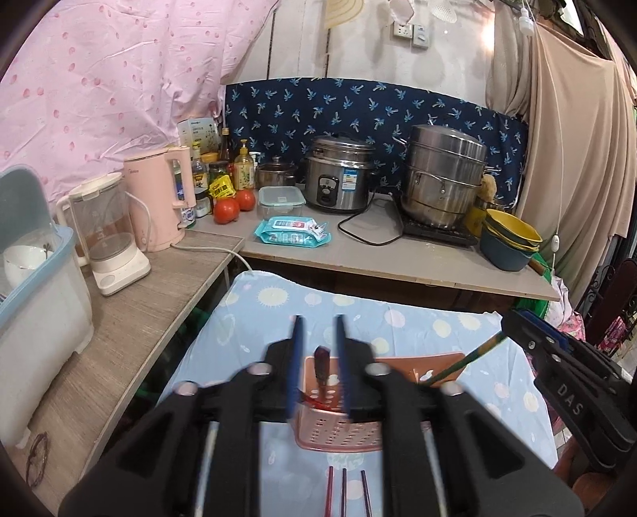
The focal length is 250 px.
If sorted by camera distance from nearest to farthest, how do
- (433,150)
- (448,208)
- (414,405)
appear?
(414,405)
(433,150)
(448,208)

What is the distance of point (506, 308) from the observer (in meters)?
0.72

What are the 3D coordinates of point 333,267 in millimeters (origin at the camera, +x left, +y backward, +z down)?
(-36, -596, 23)

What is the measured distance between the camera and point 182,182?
495mm

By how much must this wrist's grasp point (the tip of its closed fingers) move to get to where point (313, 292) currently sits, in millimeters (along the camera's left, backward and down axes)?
(13, -395, 40)

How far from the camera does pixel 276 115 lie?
96.8cm

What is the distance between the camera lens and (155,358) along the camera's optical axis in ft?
0.98

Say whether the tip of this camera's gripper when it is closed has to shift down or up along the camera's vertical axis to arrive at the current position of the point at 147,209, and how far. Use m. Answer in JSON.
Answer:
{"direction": "up", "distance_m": 0.138}

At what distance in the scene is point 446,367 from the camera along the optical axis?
0.24 m

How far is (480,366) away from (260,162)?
1.18m

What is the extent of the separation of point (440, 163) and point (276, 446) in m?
0.78

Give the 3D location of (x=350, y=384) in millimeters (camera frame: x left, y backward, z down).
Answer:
(-10, -71, 41)

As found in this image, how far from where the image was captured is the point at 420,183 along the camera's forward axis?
702mm

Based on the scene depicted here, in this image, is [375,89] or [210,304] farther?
[375,89]

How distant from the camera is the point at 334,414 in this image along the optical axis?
17.5 cm

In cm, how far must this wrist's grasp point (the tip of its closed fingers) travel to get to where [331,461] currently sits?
25.5

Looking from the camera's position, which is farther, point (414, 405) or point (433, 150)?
point (433, 150)

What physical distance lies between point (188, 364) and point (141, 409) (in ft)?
0.39

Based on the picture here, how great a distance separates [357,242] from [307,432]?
1.816 ft

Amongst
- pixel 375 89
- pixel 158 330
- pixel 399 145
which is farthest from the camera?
pixel 399 145

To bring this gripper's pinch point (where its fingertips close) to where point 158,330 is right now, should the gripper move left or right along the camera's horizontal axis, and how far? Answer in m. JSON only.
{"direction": "left", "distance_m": 0.268}

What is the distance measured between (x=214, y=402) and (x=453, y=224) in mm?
849

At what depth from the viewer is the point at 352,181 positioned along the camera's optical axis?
2.613 feet

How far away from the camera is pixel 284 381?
7.2 centimetres

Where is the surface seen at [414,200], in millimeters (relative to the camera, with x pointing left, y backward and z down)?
(-312, -748, -190)

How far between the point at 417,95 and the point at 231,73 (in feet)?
2.81

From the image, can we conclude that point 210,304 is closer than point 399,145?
Yes
